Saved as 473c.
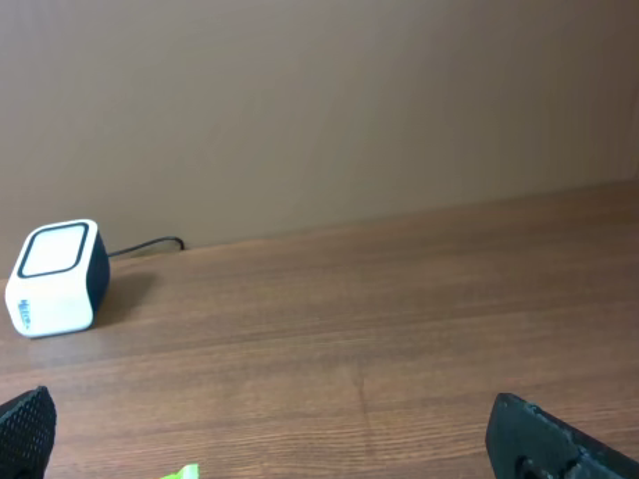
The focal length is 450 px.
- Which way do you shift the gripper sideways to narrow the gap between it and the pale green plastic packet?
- Left
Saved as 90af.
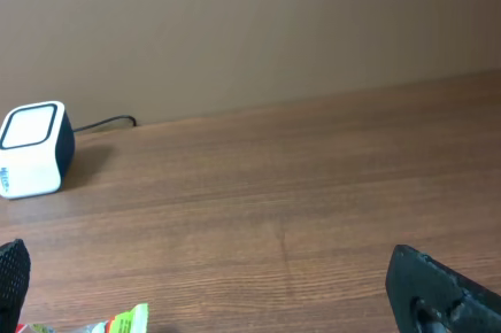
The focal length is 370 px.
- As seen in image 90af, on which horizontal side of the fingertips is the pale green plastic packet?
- Left
